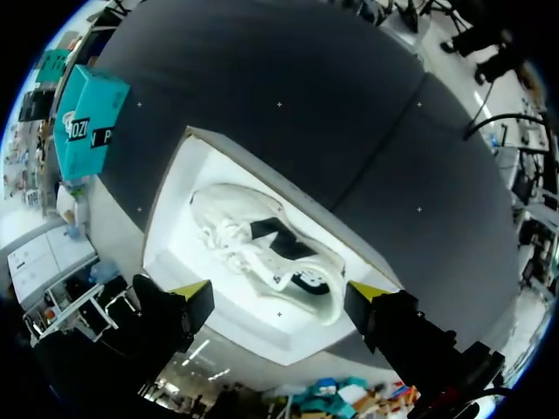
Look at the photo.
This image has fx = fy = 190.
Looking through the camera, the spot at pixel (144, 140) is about 31.6 centimetres away.
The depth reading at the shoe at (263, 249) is 23.5 centimetres.
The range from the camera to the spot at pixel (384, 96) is 23.1 centimetres.
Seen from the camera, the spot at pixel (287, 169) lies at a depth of 29.2 centimetres.
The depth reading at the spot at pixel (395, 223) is 28.5 centimetres.
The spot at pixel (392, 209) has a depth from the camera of 28.0 centimetres.
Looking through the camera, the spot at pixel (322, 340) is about 28.2 centimetres away.
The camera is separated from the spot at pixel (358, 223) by 29.6 centimetres.
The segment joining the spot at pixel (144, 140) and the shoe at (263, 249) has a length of 37.2 centimetres.
